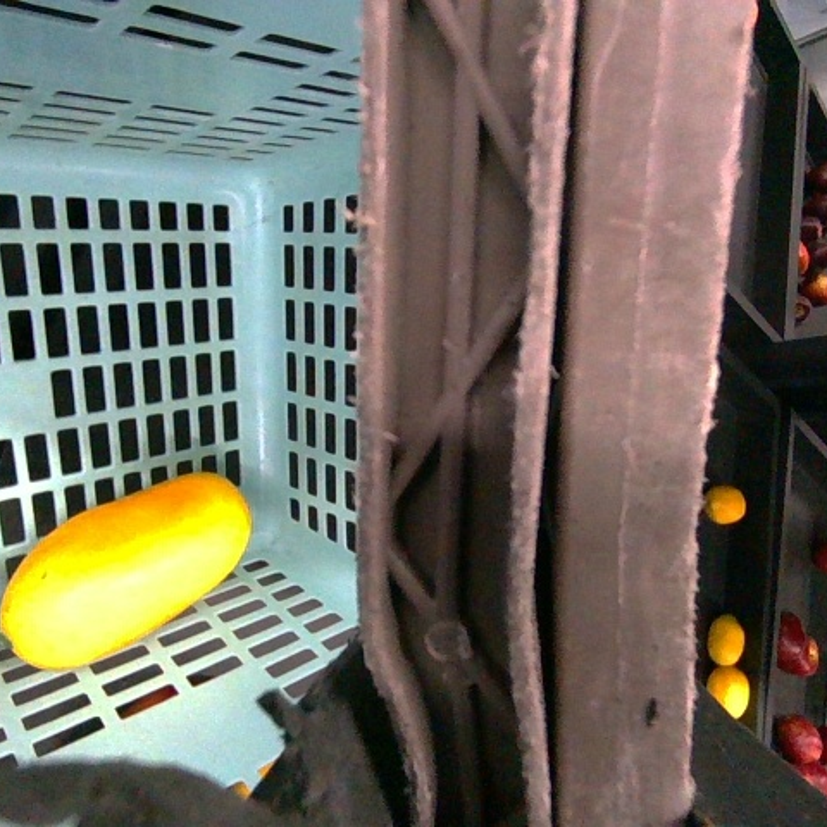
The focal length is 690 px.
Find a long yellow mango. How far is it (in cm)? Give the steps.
Location: (133, 560)
Edges: (91, 509), (158, 625)
Apparent size = √((158 − 91)² + (625 − 509)²) = 134 px
True size ≈ 5.7 cm
Depth = focal length × true size / apparent size = 690 × 5.7 / 134 = 29.4 cm
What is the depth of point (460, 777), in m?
0.07
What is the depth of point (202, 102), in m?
0.23
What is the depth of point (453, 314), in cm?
7.3
